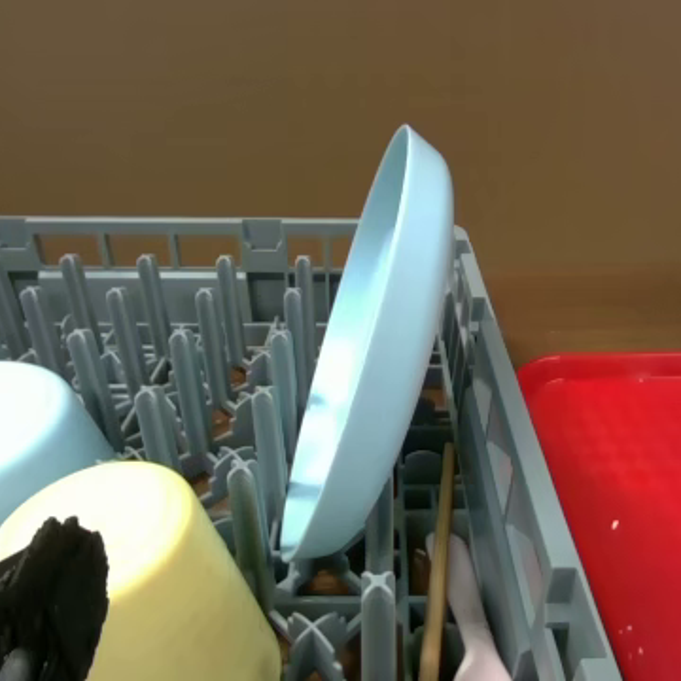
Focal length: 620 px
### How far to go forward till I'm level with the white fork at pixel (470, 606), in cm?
About 10.4 centimeters.

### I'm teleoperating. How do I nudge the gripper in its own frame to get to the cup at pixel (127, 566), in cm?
The TCP reaches the cup at pixel (127, 566) after a tool-frame translation of 7.2 centimeters to the left, 4.9 centimeters down and 4.5 centimeters forward.

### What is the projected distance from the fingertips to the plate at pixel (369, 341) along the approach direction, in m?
0.086 meters from the fingertips.

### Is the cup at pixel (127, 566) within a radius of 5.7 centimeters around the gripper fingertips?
no

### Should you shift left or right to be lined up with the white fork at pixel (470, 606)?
Right.

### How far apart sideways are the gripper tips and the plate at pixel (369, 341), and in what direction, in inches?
It's 0.4 inches to the left.

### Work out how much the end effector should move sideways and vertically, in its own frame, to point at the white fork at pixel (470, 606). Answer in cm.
Go 2.5 centimeters to the right and 13.2 centimeters down.

